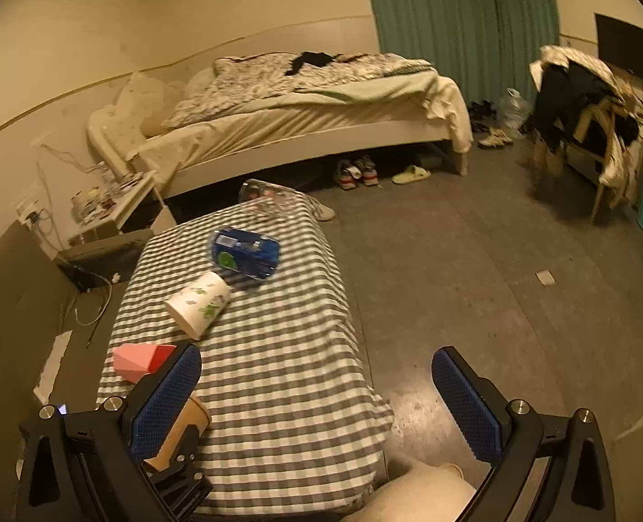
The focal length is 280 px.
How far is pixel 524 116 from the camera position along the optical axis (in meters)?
1.751

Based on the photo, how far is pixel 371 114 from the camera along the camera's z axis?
4.172 ft

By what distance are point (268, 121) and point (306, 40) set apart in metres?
1.644

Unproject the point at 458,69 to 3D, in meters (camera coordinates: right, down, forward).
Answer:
(1.536, -2.152, 2.281)

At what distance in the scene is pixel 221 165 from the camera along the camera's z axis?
137.5cm

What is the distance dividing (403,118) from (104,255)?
1513mm

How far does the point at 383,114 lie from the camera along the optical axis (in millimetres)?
1270

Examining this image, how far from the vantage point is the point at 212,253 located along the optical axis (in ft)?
1.355

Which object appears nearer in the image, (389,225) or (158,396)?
(158,396)

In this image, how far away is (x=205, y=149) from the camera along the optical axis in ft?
4.331

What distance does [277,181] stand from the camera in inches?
65.98

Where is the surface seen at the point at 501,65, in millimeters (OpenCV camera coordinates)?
(2141, -2320, 2138)

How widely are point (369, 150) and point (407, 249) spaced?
0.816 m

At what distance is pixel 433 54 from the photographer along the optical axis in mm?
2191

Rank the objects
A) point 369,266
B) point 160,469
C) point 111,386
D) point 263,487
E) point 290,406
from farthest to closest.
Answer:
point 369,266 → point 111,386 → point 290,406 → point 263,487 → point 160,469

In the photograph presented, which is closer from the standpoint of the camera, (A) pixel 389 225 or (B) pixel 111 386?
(B) pixel 111 386

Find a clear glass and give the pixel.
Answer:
[273,198]

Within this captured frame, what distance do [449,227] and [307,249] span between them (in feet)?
3.209
